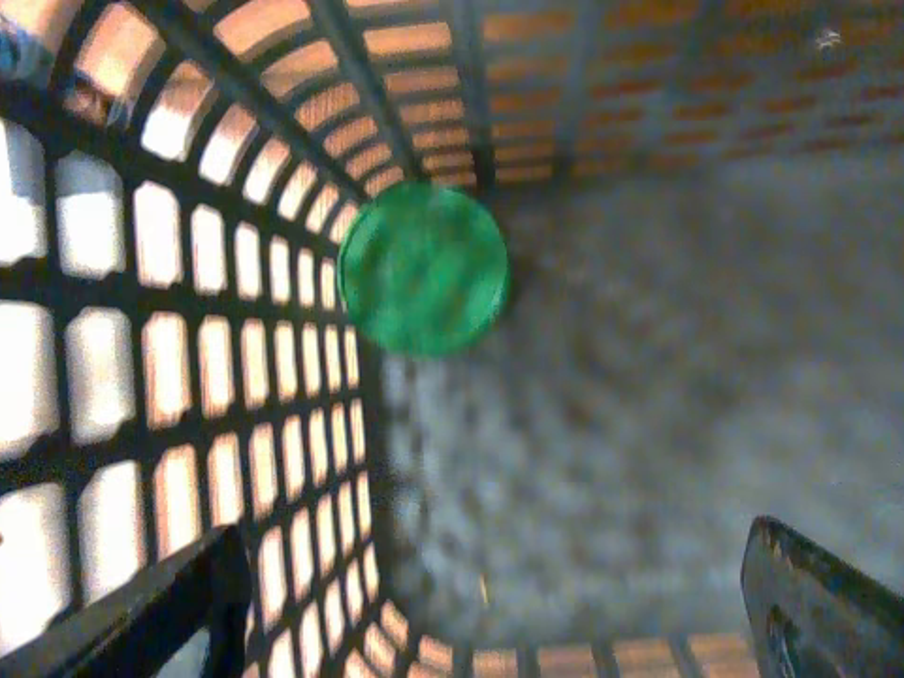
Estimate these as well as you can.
From the tips of the fingers, how far forward along the approach axis is the green round lid?
A. 12 in B. 2 in C. 3 in D. 6 in
Answer: D
distance from fingertips to the basket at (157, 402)?
A. 4 in B. 8 in
Answer: A
Is the gripper to the left of the green round lid in the image?
A. Yes B. No
Answer: B
